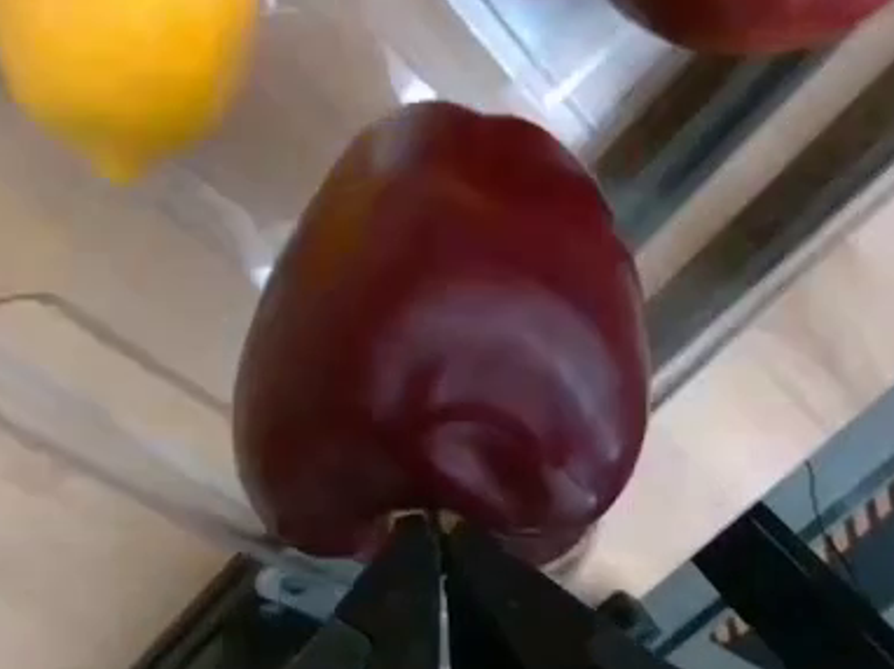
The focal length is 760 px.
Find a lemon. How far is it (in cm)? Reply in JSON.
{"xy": [120, 59], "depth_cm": 13.7}
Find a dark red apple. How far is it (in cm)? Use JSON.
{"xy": [443, 377], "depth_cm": 10.9}
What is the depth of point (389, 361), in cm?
10.9
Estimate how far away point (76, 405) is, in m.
0.231
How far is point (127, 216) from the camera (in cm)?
20.3
